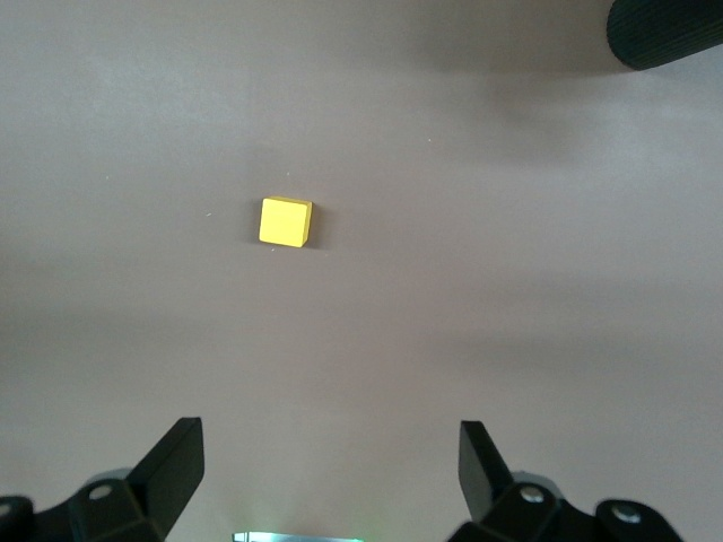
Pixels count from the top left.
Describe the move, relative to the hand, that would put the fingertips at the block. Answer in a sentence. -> Measured from the fingertips in the gripper frame, the block lies 8cm to the left, 8cm up and 34cm forward.
